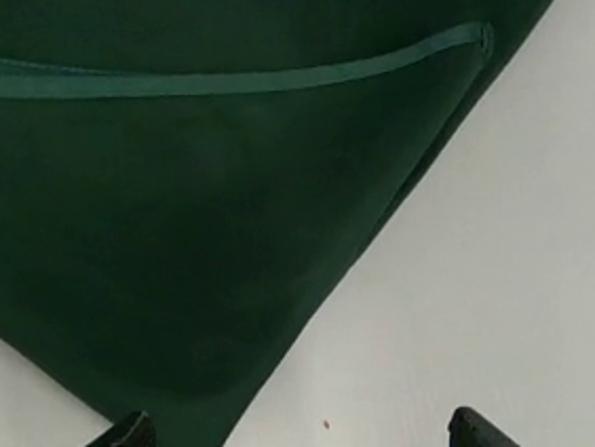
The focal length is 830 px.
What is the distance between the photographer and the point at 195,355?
312 millimetres

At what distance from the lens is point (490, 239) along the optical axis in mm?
387

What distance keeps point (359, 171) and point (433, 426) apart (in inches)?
4.56

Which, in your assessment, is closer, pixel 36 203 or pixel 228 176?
pixel 36 203

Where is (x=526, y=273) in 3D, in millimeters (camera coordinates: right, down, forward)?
(109, 24, 392)

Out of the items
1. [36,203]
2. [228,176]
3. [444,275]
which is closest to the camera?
[36,203]

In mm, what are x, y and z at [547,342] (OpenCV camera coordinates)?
(119, 57, 390)

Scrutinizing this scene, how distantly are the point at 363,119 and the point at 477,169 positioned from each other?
0.210 ft

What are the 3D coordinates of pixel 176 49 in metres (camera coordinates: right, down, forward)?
(-0.048, -0.068, 0.338)

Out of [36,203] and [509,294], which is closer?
[36,203]

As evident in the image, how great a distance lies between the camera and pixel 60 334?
0.30 meters

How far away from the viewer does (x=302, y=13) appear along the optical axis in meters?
0.37

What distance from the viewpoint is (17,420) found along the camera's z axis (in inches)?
11.30

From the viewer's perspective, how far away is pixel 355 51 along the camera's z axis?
1.225 ft

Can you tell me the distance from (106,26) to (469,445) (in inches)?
9.92

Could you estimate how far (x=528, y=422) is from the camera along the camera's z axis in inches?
14.84

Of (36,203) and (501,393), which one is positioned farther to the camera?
(501,393)

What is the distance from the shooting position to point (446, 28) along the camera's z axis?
1.287 feet

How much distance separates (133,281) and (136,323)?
1.6 centimetres

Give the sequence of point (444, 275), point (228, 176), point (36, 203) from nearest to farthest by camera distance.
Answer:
point (36, 203) < point (228, 176) < point (444, 275)

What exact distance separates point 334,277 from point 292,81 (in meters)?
0.09

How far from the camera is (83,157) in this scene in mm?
314

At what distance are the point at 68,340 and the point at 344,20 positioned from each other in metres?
0.18
